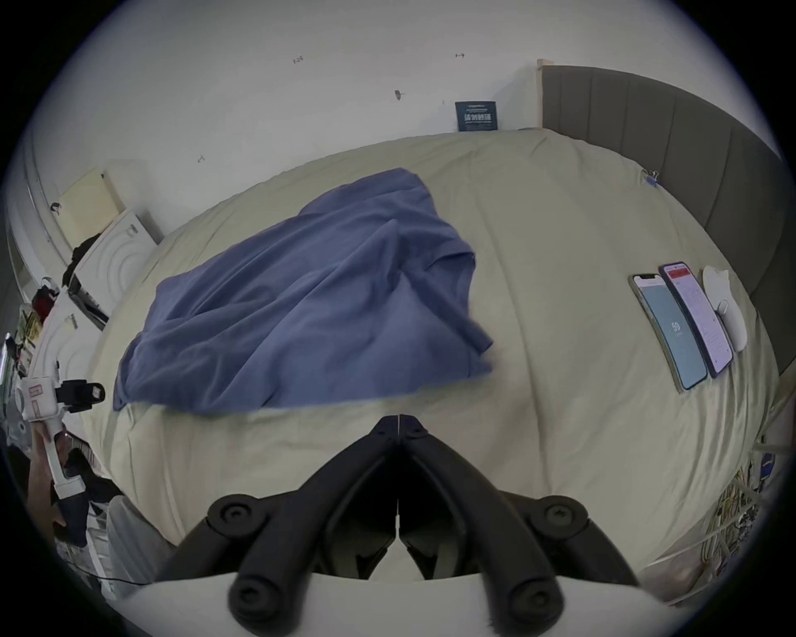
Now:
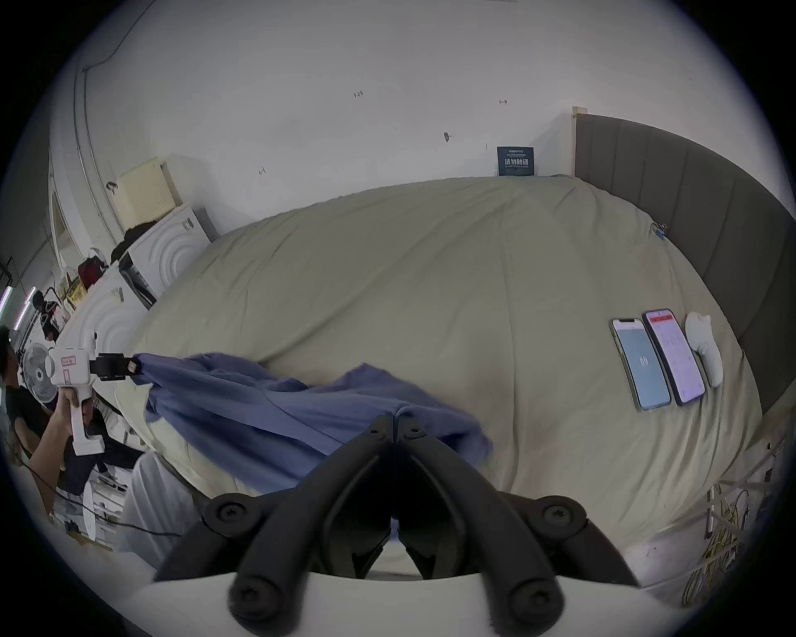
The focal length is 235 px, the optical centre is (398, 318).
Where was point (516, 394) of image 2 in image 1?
[533, 400]
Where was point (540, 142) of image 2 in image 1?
[502, 95]
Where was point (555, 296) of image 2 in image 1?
[557, 249]
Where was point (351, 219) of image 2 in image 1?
[291, 190]
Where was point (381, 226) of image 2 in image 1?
[323, 190]
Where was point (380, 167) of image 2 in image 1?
[326, 135]
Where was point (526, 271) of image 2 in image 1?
[512, 219]
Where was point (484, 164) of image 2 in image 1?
[441, 121]
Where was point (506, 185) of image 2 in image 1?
[469, 137]
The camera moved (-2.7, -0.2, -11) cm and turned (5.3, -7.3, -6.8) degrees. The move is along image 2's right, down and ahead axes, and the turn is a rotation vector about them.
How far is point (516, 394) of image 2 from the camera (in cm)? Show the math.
Same point in image 1: (533, 400)
Lens distortion: too large to triangulate
Depth ≈ 23.5 cm
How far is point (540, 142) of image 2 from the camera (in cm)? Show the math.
Same point in image 1: (502, 95)
Lens distortion: too large to triangulate
Depth ≈ 73.4 cm
